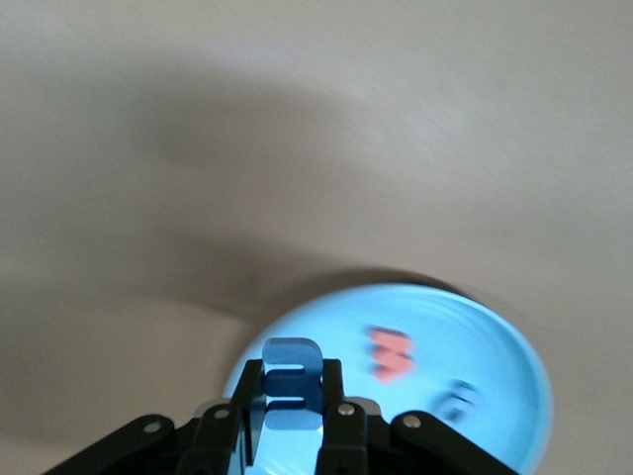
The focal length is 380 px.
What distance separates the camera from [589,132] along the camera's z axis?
20.4 cm

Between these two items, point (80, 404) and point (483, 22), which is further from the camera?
point (80, 404)

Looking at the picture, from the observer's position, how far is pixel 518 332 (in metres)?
0.241

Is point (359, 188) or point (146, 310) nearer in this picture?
point (359, 188)

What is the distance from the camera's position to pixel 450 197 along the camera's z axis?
0.214 meters

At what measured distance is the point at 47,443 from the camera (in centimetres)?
26.4

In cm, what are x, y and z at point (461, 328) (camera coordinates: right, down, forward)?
(8.6, 5.4, 23.1)

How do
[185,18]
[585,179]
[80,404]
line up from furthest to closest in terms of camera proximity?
1. [80,404]
2. [585,179]
3. [185,18]

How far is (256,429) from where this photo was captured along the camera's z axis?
133 millimetres

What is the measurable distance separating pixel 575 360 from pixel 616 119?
0.151 meters

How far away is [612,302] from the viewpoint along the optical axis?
23.5 cm

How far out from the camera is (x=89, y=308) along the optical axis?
0.233 m

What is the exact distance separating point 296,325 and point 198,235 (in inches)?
3.01

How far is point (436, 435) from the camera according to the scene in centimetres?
10.2

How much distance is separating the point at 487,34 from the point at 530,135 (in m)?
0.057

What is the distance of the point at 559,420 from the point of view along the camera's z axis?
0.262m

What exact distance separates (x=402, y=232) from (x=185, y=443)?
154 mm

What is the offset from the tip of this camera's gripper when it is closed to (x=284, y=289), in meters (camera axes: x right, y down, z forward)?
(-0.010, -0.030, 0.066)

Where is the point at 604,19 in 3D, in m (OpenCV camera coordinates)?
(0.142, -0.109, 0.188)

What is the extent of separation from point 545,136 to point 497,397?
0.163 metres

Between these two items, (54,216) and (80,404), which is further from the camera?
(80,404)

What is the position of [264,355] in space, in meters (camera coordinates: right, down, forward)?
(-0.021, 0.044, 0.145)

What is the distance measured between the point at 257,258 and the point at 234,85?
0.095 m

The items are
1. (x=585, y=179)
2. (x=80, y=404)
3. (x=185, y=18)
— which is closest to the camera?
(x=185, y=18)

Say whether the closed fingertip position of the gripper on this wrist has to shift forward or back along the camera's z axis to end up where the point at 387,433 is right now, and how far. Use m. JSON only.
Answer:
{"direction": "back", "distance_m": 0.052}

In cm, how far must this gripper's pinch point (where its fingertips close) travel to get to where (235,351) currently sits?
9.0

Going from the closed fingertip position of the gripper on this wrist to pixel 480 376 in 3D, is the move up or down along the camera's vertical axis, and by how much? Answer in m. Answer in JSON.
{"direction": "down", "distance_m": 0.028}
